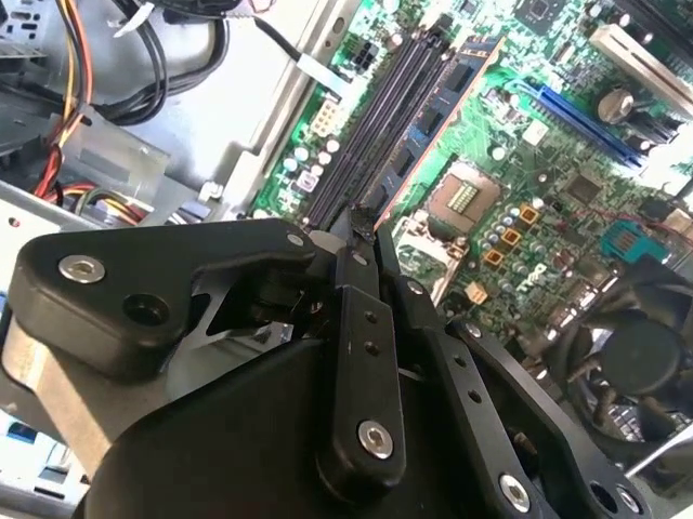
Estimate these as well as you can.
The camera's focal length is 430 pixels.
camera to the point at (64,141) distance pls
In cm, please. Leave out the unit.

22.0

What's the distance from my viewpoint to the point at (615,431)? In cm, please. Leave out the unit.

22.2

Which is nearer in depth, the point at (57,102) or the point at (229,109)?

point at (57,102)

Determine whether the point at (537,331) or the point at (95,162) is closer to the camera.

point at (95,162)

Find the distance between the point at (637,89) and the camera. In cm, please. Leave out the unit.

25.7

